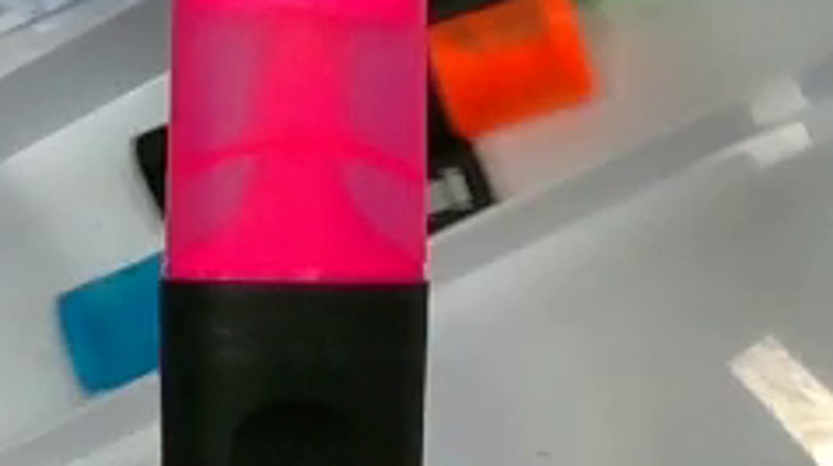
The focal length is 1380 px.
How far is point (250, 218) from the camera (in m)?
0.131
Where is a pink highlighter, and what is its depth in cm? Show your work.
Pixel: (292, 176)
Opposite edges: (166, 465), (418, 465)
Size in the image = 418 - 166 = 252 px
Actual size ≈ 2.5 cm
Depth = focal length × actual size / size in the image = 1380 × 2.5 / 252 = 13.7 cm
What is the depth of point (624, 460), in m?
0.300
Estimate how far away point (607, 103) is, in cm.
31.2
